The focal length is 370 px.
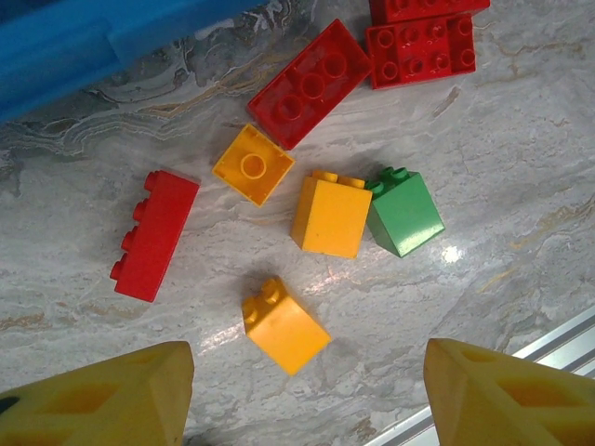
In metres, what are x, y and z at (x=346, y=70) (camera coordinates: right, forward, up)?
(0.024, 0.195, 0.082)

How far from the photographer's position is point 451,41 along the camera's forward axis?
20.3cm

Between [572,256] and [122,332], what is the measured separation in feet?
1.04

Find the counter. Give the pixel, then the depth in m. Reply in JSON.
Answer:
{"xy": [521, 167], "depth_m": 0.249}

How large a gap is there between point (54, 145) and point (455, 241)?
246 mm

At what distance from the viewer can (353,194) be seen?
7.58 inches

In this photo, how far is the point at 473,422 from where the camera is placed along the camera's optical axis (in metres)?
0.07

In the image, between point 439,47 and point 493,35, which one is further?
point 493,35

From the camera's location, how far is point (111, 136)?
19.1 centimetres

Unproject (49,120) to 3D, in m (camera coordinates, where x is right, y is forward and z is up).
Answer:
(-0.128, 0.183, 0.053)

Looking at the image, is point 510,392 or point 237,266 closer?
point 510,392

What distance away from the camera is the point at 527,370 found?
0.07 metres

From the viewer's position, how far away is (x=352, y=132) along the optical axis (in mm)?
219

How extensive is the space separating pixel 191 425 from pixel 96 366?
7.32 inches

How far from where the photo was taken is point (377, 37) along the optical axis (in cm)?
19.3

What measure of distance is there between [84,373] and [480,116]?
0.25m

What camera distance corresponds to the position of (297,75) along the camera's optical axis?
0.610 feet

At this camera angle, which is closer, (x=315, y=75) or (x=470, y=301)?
(x=315, y=75)
